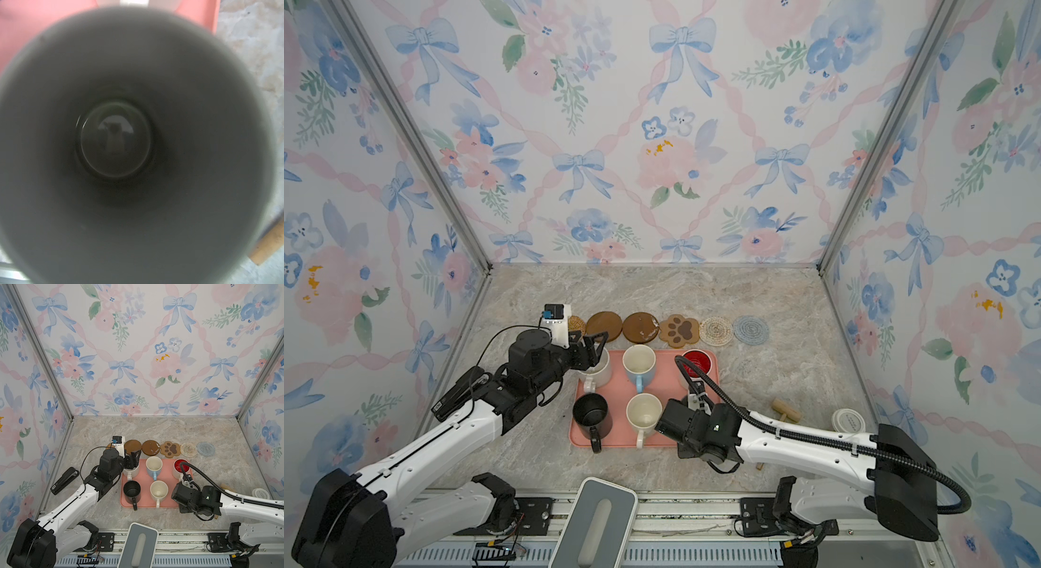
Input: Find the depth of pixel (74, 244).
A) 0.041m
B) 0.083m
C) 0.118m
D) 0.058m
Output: D) 0.058m
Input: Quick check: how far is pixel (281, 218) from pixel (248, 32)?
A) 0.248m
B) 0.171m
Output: B) 0.171m
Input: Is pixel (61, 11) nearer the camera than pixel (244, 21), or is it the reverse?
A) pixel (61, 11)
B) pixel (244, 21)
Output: A) pixel (61, 11)
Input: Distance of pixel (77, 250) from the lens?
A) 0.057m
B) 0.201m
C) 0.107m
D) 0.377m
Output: A) 0.057m
